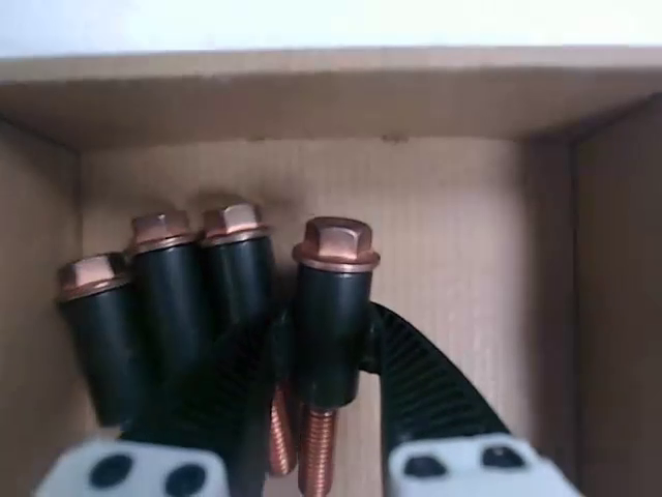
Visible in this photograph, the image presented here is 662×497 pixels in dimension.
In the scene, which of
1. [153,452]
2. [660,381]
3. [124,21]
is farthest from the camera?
[124,21]

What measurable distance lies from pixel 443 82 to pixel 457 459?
0.255 feet

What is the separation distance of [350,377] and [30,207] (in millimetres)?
92

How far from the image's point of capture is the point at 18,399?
115 mm

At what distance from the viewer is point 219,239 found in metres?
0.13

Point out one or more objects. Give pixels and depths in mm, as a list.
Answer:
- cardboard box (434, 177): 146 mm

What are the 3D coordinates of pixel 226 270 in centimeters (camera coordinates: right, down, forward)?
(-2.7, 0.8, 12.7)

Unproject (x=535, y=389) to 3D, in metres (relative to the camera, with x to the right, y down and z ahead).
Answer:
(0.065, 0.046, 0.147)

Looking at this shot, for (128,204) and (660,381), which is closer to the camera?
(660,381)

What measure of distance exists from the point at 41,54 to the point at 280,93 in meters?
0.08

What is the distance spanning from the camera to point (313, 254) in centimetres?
11.5

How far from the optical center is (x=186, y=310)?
0.412 feet

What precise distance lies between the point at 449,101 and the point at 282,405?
0.299ft

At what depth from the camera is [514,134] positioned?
143mm

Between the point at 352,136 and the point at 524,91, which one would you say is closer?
the point at 524,91

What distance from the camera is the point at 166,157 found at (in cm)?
14.4

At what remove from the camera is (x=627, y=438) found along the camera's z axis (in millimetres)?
126

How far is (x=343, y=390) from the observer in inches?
4.80
